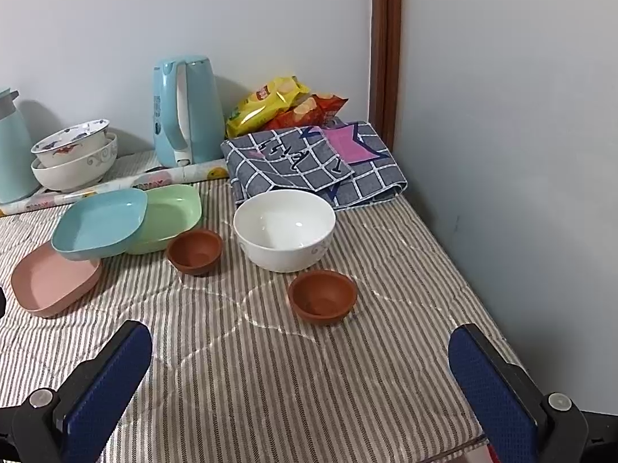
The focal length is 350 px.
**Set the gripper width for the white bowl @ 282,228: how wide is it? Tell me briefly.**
Maybe 11.8 centimeters.

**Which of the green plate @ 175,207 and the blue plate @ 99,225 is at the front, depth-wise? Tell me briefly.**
The blue plate, by the look of it.

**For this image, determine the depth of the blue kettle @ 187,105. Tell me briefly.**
Maybe 56.5 centimeters.

